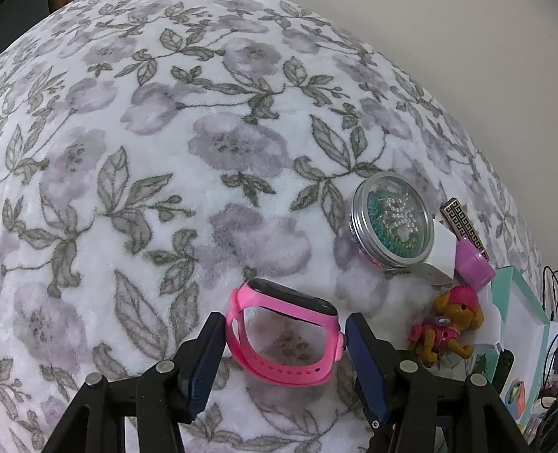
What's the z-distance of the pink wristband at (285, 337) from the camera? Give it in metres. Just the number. 0.15
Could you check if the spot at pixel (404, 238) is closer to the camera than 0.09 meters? No.
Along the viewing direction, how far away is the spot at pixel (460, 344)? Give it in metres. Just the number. 0.15
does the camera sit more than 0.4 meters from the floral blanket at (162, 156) No.
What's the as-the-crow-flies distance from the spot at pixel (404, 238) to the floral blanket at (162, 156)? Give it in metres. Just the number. 0.18
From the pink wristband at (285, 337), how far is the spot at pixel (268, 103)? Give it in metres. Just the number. 0.18
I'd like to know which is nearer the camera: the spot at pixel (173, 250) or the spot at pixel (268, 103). spot at pixel (173, 250)
